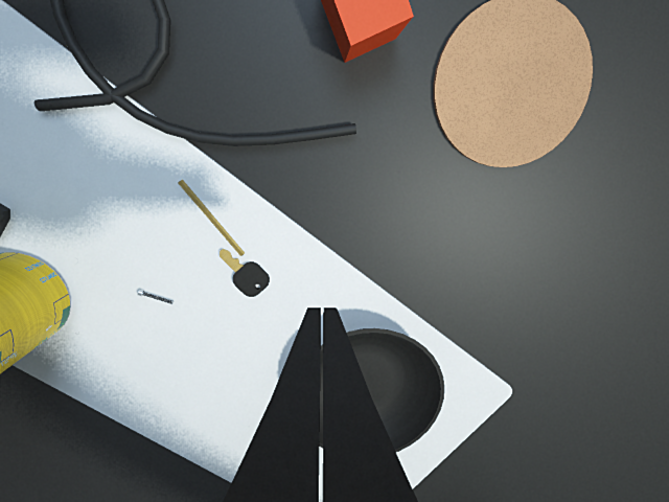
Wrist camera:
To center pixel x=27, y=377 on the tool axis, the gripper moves 22.8 centimetres to the left and 11.9 centimetres down.
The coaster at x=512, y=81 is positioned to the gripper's right.
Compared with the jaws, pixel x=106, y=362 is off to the left.
